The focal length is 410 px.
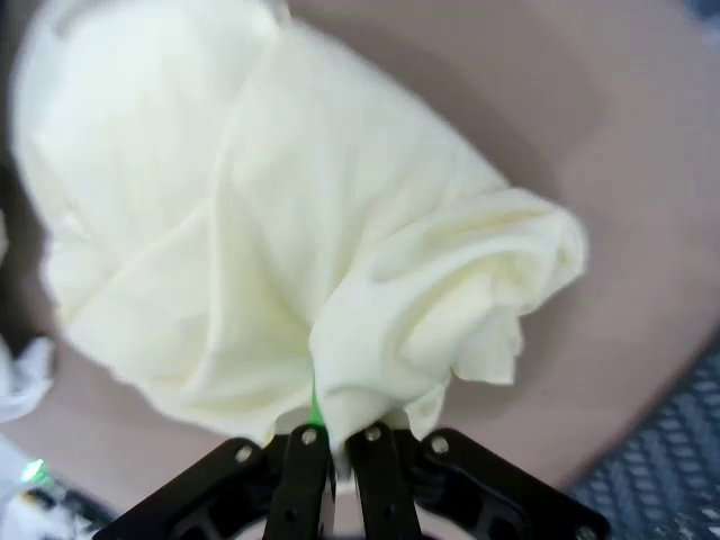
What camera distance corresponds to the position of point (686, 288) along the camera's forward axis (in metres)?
0.172

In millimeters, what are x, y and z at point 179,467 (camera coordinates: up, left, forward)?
(-153, 148, 286)

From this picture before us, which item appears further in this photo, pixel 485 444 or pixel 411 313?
pixel 485 444

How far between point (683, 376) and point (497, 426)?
0.131 m

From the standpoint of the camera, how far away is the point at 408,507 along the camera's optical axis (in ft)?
0.256

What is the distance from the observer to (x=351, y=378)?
4.27 inches

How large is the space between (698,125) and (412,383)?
0.571ft

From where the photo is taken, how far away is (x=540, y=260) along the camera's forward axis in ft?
0.351

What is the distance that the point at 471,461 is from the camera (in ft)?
0.299

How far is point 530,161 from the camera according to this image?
15.3cm

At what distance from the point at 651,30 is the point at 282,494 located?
21.0cm

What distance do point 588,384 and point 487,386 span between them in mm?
63

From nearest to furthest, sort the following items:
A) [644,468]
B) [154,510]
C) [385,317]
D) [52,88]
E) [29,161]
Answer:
[154,510], [385,317], [52,88], [29,161], [644,468]

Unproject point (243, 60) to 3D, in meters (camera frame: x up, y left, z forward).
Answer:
(0.072, 0.038, 0.117)

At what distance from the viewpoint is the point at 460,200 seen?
0.111 meters

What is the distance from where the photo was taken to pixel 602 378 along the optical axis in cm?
20.5

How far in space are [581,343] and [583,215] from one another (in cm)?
7.3

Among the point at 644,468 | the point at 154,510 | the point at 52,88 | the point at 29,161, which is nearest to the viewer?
the point at 154,510

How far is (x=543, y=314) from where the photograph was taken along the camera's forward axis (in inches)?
7.38

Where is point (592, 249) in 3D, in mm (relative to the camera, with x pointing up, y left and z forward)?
(14, -107, 168)

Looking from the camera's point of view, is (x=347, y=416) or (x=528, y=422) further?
(x=528, y=422)

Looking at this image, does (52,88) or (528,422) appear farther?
(528,422)

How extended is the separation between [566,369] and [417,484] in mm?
144
